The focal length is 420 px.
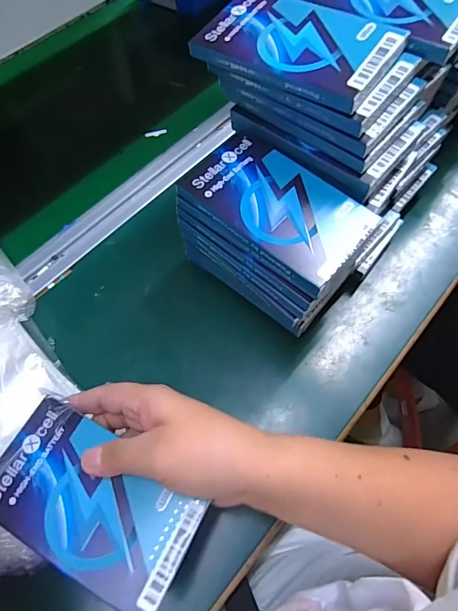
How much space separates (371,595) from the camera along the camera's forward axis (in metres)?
0.25

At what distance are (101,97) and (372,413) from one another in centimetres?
87.6

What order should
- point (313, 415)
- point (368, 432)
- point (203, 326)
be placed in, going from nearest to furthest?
point (313, 415) < point (203, 326) < point (368, 432)

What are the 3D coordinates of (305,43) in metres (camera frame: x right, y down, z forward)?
(0.052, -0.180, 0.285)

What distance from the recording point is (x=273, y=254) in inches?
11.48

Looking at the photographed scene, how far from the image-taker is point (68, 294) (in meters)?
0.41

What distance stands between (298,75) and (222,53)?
63 mm

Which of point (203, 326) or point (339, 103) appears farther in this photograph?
point (203, 326)

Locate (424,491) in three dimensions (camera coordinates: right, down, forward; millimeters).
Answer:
(123, 117, 268)

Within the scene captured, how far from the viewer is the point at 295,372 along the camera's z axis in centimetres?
37.0

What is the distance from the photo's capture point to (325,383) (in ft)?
1.20

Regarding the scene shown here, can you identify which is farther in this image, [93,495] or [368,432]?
[368,432]

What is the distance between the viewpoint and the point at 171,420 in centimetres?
25.0

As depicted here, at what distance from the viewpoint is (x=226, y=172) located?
31.5 cm

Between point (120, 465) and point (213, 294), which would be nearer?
point (120, 465)

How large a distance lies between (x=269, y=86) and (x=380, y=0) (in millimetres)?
109

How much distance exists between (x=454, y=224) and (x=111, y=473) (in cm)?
39.9

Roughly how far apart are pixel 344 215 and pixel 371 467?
17.1cm

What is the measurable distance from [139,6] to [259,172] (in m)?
0.51

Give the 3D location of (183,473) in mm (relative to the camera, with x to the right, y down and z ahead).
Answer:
(-25, 94, 238)

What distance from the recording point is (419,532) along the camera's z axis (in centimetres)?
26.3

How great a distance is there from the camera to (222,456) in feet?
0.80

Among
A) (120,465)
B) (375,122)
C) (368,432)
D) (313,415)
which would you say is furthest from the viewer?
(368,432)
